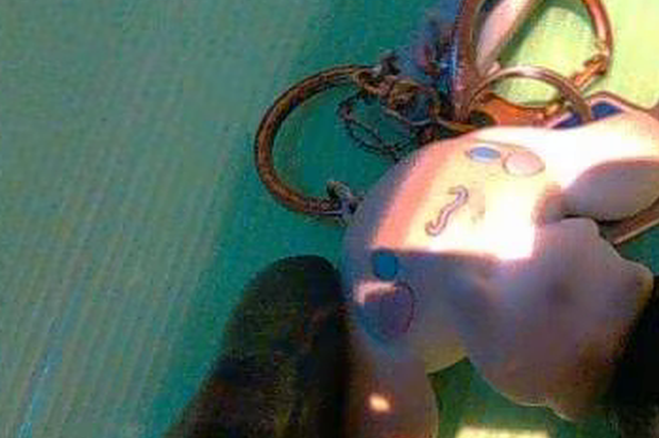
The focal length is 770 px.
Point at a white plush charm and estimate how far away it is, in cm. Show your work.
Location: (476, 257)
Endpoints: (348, 297), (648, 294)
Size in the image = √((648 − 348)² + (297 − 294)²) = 300 px
Physical size ≈ 3.6 cm
Distance = focal length × physical size ÷ size in the image = 770 × 3.6 ÷ 300 = 9.2 cm
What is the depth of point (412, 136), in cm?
11.0
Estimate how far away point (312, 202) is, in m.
0.110
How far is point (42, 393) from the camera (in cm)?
11.4
